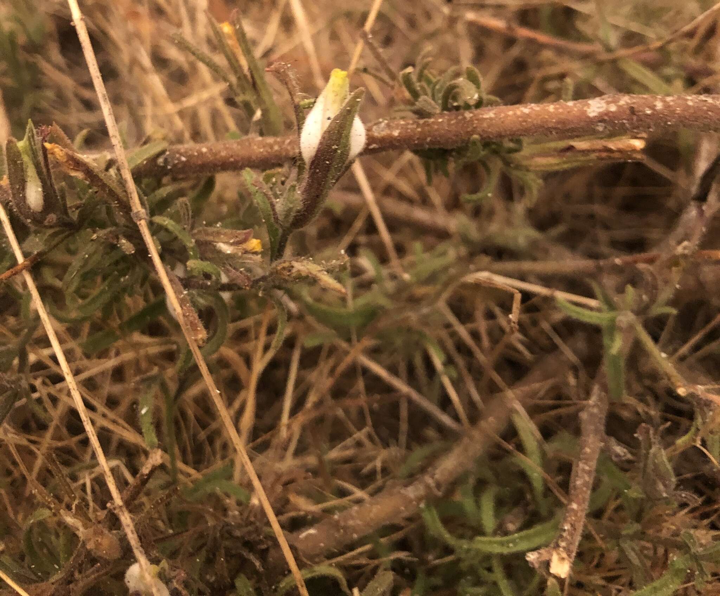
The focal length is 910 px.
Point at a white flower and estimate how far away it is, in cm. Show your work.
Pixel: (327, 115)
Edges: (309, 165), (342, 70)
Size in the image = sqrt((342 - 309)^2 + (165 - 70)^2) = 101 px
True size ≈ 1.7 cm
Depth = focal length * true size / size in the image = 910 * 1.7 / 101 = 15.3 cm
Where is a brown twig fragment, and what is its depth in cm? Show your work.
Pixel: (426, 482)
Edges: (305, 558), (579, 348)
Size in the image = sqrt((579 - 305)^2 + (558 - 348)^2) = 345 px
True size ≈ 7.5 cm
Depth = focal length * true size / size in the image = 910 * 7.5 / 345 = 19.8 cm
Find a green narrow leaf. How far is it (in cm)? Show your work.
Pixel: (494, 542)
Edges: (428, 529), (550, 540)
Size in the image = sqrt((550 - 428)^2 + (540 - 529)^2) = 122 px
True size ≈ 2.4 cm
Depth = focal length * true size / size in the image = 910 * 2.4 / 122 = 17.9 cm
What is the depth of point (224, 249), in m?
0.167
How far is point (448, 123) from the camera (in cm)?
17.8
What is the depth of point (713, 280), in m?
0.212
